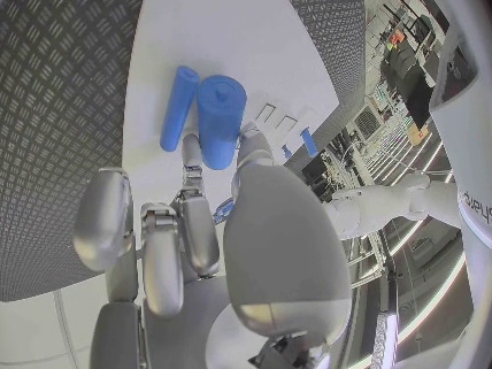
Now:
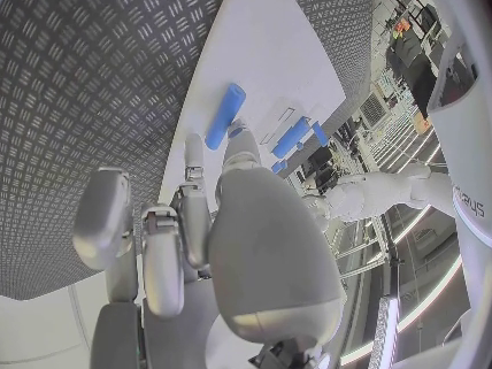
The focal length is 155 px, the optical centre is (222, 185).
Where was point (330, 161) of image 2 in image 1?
[324, 174]
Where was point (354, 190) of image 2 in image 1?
[350, 205]
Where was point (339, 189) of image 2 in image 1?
[334, 204]
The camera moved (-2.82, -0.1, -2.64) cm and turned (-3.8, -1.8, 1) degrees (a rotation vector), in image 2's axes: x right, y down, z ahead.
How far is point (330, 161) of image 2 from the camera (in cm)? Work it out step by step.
Match in image 1: (324, 174)
Lens distortion: too large to triangulate
Estimated depth ≈ 151.5 cm
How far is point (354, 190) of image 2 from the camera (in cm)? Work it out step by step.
Match in image 1: (350, 205)
Lens distortion: too large to triangulate
Estimated depth ≈ 35.3 cm
